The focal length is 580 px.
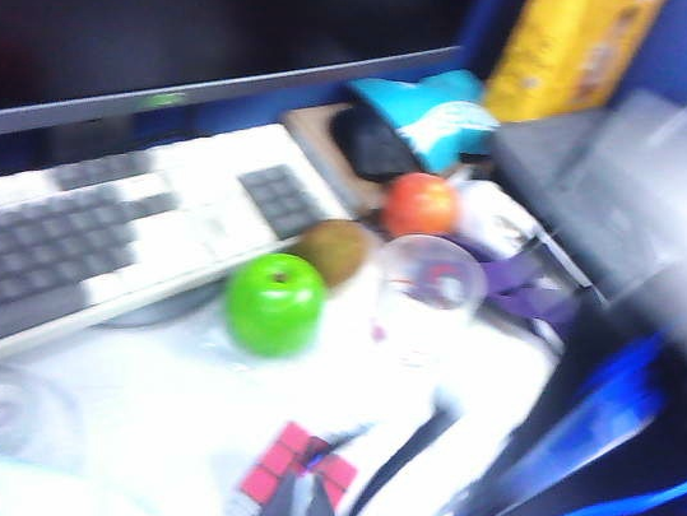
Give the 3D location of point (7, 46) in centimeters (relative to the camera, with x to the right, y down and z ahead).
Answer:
(-16.2, -10.2, 28.4)

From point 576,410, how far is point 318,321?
29.0cm

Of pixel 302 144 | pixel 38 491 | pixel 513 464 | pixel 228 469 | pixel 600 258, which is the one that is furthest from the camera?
pixel 302 144

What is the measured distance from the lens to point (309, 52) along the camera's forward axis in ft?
1.381

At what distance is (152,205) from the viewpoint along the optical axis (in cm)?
48.1

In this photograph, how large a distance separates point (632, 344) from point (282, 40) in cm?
30.8

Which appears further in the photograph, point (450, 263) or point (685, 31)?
point (685, 31)

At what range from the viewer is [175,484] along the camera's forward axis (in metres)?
0.385

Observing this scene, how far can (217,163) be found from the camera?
1.750 ft

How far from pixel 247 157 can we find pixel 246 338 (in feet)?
0.643

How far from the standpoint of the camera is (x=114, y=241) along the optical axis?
1.471 feet

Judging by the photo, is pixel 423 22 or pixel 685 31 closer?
pixel 423 22

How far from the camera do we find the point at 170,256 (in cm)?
46.1

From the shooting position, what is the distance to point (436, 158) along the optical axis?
2.135 ft

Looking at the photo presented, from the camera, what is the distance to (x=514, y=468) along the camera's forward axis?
0.179m

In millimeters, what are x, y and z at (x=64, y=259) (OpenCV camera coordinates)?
(-201, 1, 425)

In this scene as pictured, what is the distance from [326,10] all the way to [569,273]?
0.337 metres

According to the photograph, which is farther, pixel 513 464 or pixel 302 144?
pixel 302 144

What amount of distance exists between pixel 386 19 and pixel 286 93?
0.217 meters

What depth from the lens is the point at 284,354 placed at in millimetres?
453

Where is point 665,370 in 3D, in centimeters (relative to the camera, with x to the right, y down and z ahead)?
(9.6, 3.3, 17.1)

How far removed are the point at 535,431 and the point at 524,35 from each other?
0.640 m

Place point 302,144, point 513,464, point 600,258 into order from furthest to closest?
point 302,144
point 600,258
point 513,464
